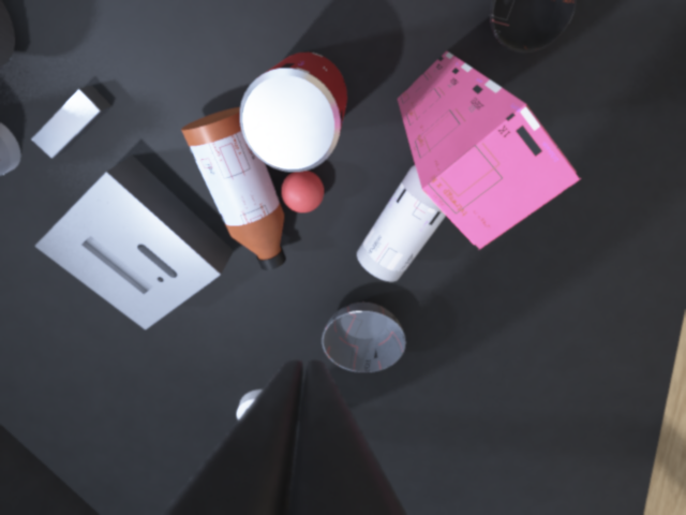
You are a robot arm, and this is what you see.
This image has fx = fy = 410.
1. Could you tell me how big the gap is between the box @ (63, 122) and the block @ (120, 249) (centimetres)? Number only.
4.4
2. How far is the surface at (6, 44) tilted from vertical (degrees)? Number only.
0
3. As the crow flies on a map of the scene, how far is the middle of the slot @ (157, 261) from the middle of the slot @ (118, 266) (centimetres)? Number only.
4.7
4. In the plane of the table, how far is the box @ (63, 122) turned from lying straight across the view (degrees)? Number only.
36
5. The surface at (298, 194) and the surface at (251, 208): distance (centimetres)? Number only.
4.7
